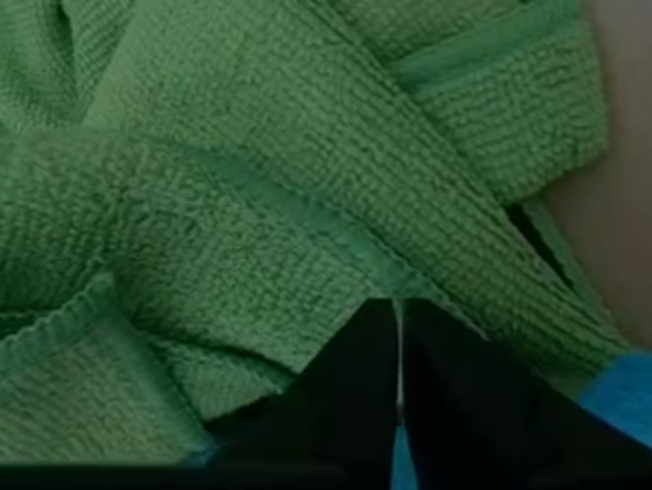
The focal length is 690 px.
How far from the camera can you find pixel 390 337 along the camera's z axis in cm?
9.0

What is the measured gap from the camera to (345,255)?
0.110 metres

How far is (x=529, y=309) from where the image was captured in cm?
11.0

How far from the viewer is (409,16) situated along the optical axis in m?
0.110

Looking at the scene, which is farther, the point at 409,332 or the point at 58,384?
the point at 58,384

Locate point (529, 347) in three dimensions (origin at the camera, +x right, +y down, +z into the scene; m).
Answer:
(0.033, 0.017, 0.112)

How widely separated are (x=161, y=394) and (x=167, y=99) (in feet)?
0.167

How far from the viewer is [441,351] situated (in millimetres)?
85

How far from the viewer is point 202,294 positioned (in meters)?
0.118

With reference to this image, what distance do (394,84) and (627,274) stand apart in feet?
0.184

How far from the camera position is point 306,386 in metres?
0.076

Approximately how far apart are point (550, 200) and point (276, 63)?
58 mm

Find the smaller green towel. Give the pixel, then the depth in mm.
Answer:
[236,191], 111 mm

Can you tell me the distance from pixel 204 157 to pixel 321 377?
0.166 ft

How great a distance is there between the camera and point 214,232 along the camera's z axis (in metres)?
0.114

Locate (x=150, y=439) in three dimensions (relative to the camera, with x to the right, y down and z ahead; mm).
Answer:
(-30, 34, 123)
